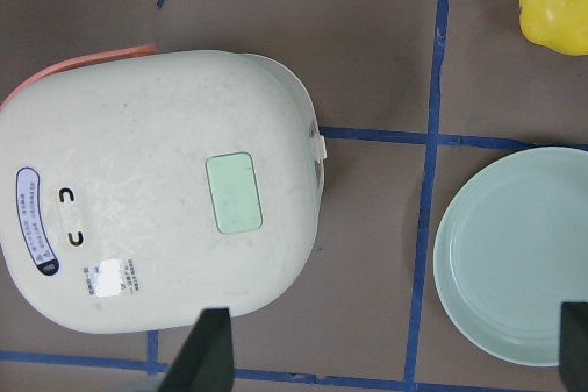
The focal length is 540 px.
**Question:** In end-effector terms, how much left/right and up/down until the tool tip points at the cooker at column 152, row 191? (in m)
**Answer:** 0.12 m to the left; 0.01 m up

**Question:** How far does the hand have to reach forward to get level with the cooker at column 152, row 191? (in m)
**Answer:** Roughly 0.14 m

